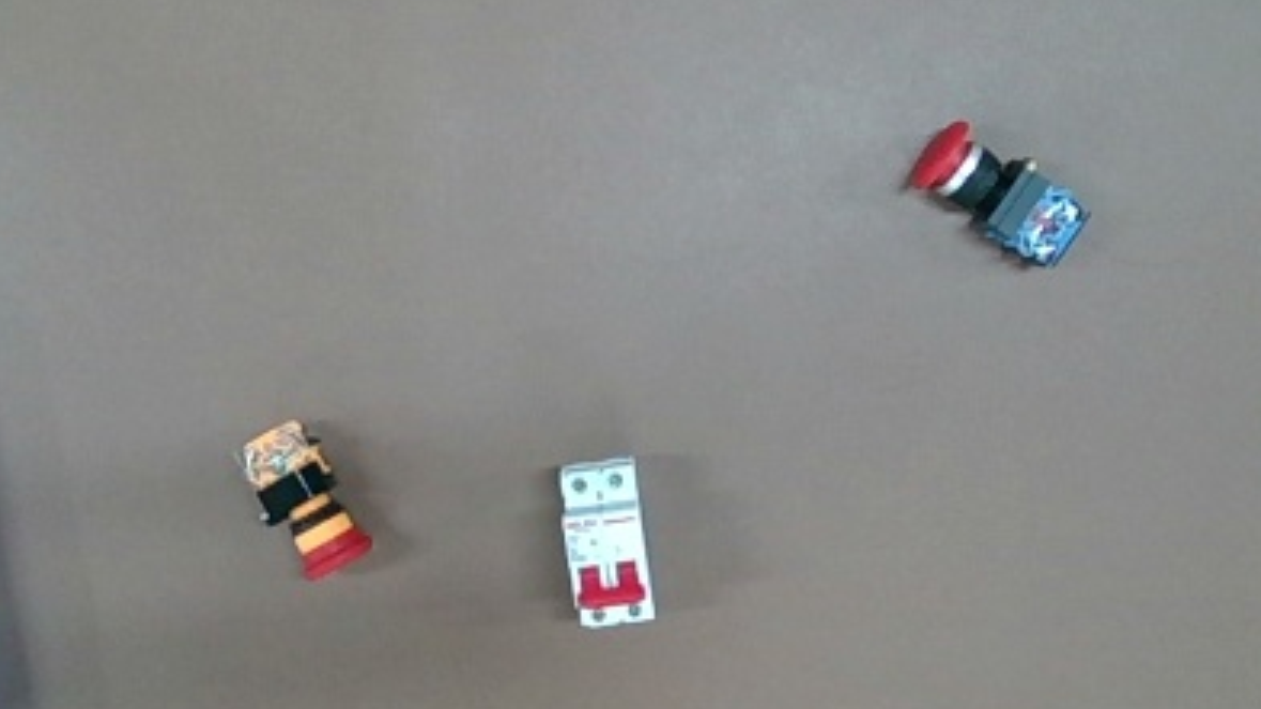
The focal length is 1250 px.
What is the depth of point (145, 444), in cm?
64.5
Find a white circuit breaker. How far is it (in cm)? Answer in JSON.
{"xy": [601, 495], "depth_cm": 59.5}
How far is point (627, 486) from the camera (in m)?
0.598
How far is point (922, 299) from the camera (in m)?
0.621
